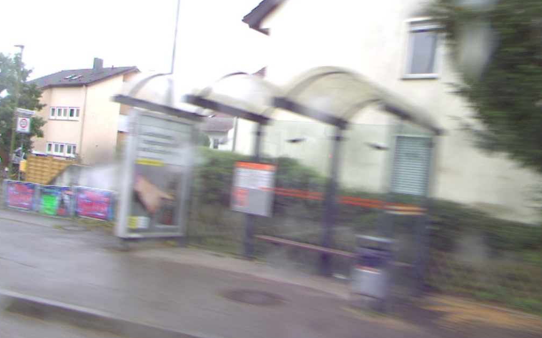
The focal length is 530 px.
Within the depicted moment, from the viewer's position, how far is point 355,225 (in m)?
8.18

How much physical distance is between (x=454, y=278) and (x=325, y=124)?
2.78 meters

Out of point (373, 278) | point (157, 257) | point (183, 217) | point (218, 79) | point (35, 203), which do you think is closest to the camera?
point (373, 278)

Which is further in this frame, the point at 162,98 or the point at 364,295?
the point at 162,98

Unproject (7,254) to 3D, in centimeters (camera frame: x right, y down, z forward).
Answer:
(-367, 116, 756)

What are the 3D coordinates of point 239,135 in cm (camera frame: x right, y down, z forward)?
(-167, -176, 2951)

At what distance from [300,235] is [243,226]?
124 centimetres

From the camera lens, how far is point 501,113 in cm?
659

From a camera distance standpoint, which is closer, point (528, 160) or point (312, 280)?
point (528, 160)

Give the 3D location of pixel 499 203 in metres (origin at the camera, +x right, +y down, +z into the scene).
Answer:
(4.97, 0.72, 11.18)

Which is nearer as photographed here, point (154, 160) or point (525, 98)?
point (525, 98)

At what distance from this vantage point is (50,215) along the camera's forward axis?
12.7 meters

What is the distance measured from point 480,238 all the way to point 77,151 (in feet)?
126

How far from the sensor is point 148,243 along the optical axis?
30.1ft

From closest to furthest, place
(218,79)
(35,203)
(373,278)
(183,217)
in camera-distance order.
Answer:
(373,278) < (218,79) < (183,217) < (35,203)

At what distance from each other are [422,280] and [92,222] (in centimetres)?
747

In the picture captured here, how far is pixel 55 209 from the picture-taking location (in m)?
12.6

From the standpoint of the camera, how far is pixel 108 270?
704 cm

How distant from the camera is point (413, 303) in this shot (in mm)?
6692

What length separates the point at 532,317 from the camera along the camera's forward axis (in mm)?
6357

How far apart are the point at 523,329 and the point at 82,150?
3938 cm

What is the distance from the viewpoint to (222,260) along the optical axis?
8671 mm

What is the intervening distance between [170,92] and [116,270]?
3597mm
